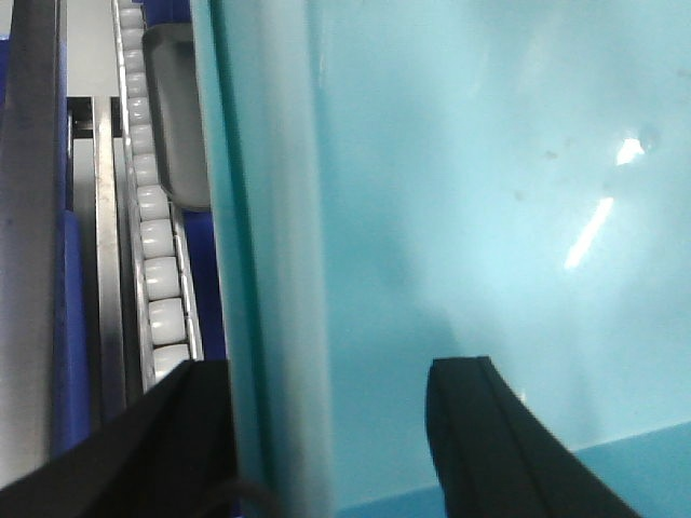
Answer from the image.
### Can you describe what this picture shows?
A close-up view of a smooth teal surface with a raised edge, with two dark gripper fingers at the bottom and a row of white rollers on the left.

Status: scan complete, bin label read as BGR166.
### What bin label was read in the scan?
BGR166

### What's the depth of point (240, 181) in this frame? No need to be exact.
11 cm.

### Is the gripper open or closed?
Open

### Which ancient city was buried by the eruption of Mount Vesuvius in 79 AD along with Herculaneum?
Pompeii

